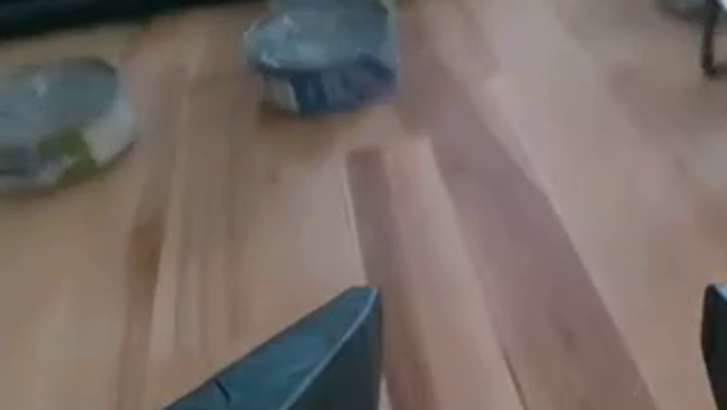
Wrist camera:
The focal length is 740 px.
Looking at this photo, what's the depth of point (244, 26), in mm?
526

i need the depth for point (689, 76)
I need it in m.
0.388

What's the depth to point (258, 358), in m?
0.082

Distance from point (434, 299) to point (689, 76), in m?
0.209

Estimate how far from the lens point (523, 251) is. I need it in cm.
30.8

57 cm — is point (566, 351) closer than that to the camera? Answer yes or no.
Yes.

